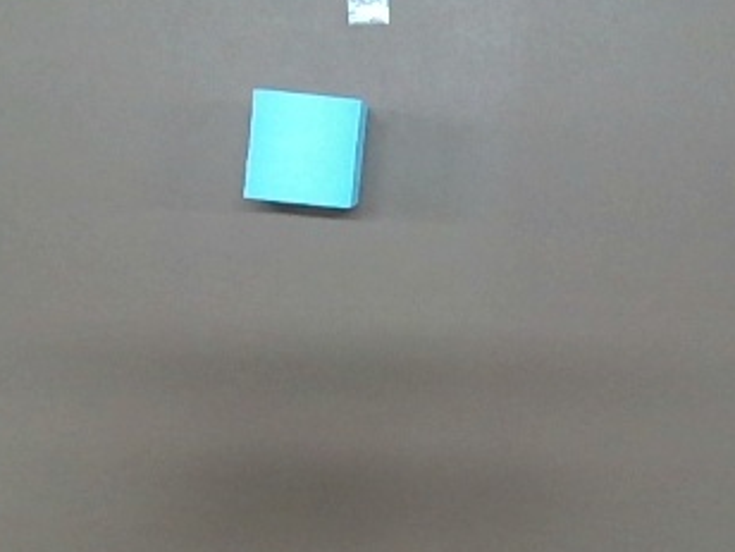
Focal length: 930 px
The point at (270, 378) is how far from the camera?
1. 112.9 inches
2. 51.5 inches
3. 23.4 inches
Answer:
3
what is distance of the point at (244, 29) to the camera
1. 22.3 inches
2. 11.3 inches
Answer:
1
Depth estimate for the point at (483, 388), please.
1. 5.1 inches
2. 23.3 inches
3. 10.9 inches
Answer:
2
Estimate depth: the point at (220, 299).
1. 15.2 inches
2. 23.2 inches
Answer:
2
How far into the scene is the point at (60, 297), counting from the camera?
1. 50.3 inches
2. 23.3 inches
Answer:
2
depth of the point at (573, 197)
1. 22.6 inches
2. 14.9 inches
Answer:
1
